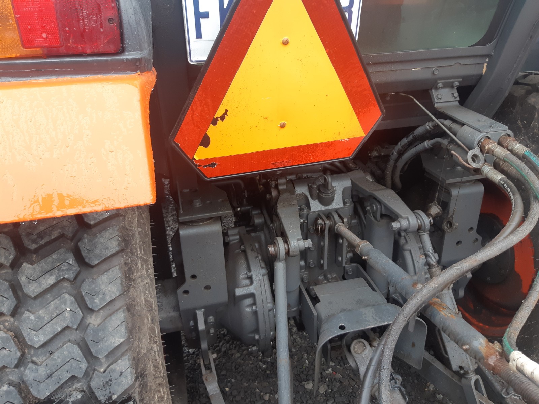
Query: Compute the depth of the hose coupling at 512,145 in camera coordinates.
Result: 1010mm.
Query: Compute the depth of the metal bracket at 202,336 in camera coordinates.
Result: 1171mm.
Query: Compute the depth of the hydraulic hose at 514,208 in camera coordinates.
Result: 949mm.
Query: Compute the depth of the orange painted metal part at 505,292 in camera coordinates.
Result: 1330mm.
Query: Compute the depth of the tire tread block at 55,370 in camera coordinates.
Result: 843mm.
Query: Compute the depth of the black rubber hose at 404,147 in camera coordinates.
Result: 1269mm.
